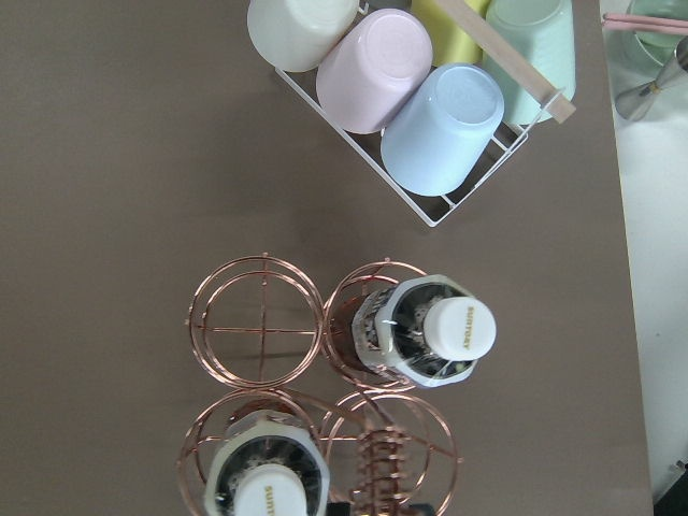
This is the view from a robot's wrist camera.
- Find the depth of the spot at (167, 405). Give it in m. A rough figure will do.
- 0.44 metres
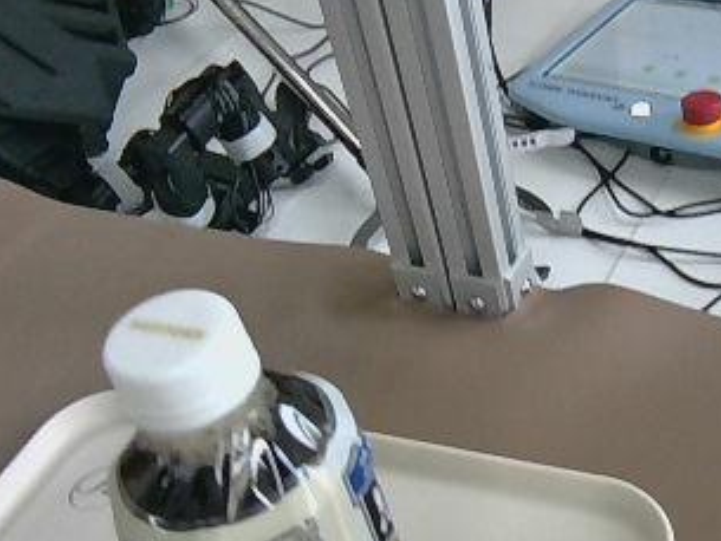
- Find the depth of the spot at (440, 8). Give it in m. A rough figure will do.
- 0.45 metres
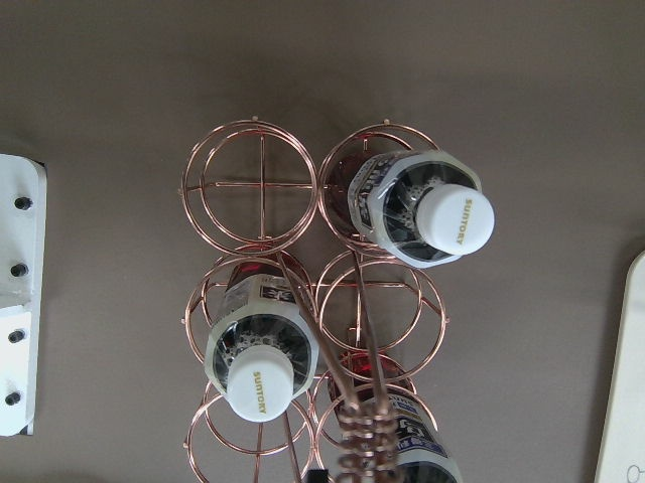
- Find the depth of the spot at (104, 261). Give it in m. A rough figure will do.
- 0.42 metres
